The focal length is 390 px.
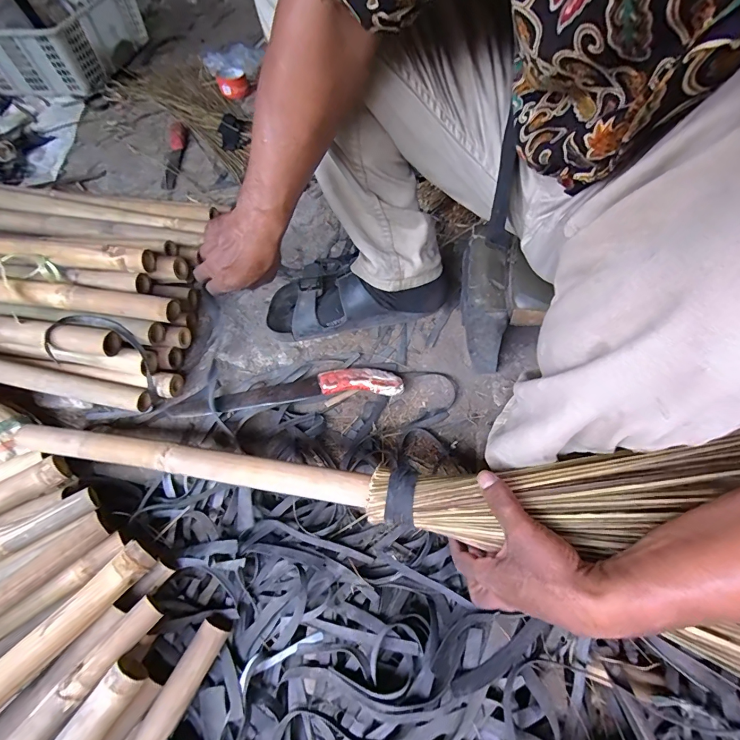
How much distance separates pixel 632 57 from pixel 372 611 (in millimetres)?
528

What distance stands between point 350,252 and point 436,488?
1.653ft

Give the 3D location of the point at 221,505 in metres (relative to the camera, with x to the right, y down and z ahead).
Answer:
(-0.208, 0.191, 0.556)

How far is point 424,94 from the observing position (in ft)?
1.373

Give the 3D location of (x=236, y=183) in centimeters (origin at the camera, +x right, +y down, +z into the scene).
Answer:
(-29.7, -41.4, 89.6)

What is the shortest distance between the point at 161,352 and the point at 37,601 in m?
0.339

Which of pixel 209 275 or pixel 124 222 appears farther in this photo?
pixel 124 222

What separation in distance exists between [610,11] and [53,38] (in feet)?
4.728

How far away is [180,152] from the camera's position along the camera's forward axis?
0.976 metres

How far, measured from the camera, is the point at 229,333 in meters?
0.663

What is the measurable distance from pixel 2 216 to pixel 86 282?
0.869 feet

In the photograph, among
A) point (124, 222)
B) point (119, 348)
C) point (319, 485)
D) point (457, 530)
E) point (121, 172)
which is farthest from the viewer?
point (121, 172)

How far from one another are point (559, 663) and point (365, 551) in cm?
25.0

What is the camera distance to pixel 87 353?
1.815 feet

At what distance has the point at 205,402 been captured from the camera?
59.4cm

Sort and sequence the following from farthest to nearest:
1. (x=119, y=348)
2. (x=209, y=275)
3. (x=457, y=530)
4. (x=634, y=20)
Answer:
(x=119, y=348) → (x=209, y=275) → (x=457, y=530) → (x=634, y=20)

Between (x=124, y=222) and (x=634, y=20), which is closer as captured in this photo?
(x=634, y=20)

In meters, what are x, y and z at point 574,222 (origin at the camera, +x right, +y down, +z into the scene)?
(0.110, -0.079, 0.212)

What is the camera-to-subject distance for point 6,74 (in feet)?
3.574

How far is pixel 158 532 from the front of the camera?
0.560m

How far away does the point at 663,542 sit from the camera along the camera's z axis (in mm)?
282

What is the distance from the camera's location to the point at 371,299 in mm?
600
